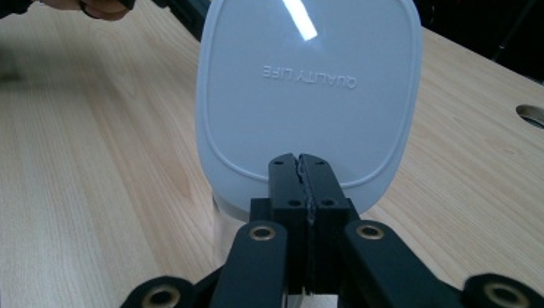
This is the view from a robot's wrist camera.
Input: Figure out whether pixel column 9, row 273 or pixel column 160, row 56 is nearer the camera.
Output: pixel column 9, row 273
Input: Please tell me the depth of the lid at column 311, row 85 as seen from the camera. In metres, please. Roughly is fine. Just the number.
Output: 0.12
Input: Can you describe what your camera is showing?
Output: A black gripper is in front of a pale, glossy lid with raised lettering, above a light wood-grain table, with part of a hand at the top left.
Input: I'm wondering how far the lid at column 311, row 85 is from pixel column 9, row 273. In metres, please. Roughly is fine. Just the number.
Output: 0.21
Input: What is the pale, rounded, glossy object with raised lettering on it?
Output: It is a plastic lid, apparently on top of a container.
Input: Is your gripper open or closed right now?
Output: Your gripper is closed, with its two black jaws together.
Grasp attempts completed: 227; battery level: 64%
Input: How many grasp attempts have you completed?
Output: 227 grasp attempts
